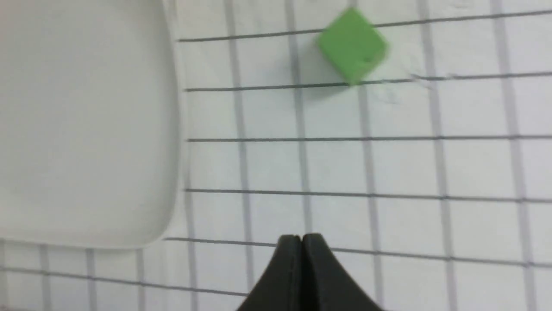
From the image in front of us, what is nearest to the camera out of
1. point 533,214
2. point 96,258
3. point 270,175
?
point 533,214

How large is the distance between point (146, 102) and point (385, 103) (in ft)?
0.640

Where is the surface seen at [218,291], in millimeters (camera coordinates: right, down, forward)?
(-54, 107, 326)

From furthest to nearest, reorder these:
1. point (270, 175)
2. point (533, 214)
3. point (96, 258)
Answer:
point (96, 258) → point (270, 175) → point (533, 214)

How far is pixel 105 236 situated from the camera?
0.339m

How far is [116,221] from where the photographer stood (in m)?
0.340

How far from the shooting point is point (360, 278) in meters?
0.292

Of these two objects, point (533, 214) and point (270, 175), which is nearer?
point (533, 214)

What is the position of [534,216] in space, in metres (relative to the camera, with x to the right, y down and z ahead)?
(0.166, 0.036, 0.260)

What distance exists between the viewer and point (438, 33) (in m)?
0.279

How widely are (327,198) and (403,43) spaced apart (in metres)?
0.127

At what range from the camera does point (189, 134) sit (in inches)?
12.95

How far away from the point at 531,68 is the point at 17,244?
18.57 inches

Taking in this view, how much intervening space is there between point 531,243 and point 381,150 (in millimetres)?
116

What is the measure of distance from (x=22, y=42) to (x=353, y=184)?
324 millimetres

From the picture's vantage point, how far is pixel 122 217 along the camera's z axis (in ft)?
1.109

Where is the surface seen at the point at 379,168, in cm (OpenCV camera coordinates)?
(7.0, 0.4, 28.9)

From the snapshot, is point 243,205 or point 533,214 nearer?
point 533,214

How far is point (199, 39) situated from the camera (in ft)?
1.077

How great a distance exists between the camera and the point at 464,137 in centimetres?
27.4

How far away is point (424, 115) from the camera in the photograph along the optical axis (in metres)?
0.281

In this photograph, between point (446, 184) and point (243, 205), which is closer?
point (446, 184)

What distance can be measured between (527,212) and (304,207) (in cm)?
15.2
